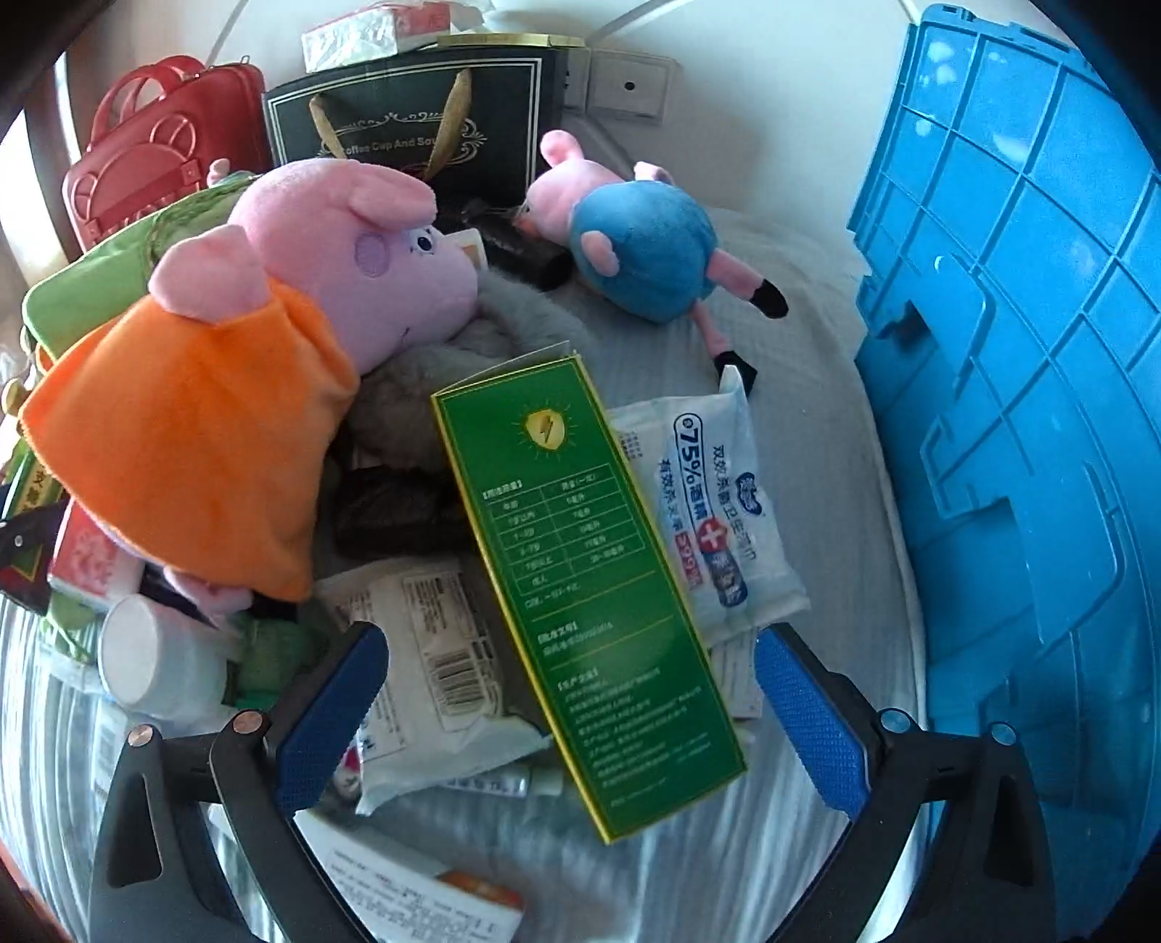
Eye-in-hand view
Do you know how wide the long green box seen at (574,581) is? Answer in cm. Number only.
5
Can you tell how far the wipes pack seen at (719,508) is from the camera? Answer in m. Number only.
0.17
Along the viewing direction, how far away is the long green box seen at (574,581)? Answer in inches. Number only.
5
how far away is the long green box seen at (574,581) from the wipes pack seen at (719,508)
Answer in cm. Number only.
8
